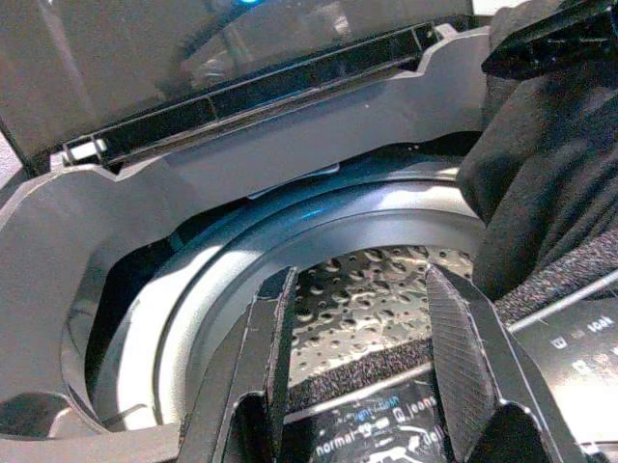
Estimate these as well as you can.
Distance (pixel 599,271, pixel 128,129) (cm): 33.6
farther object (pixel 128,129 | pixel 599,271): pixel 128,129
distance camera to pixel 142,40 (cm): 31.7
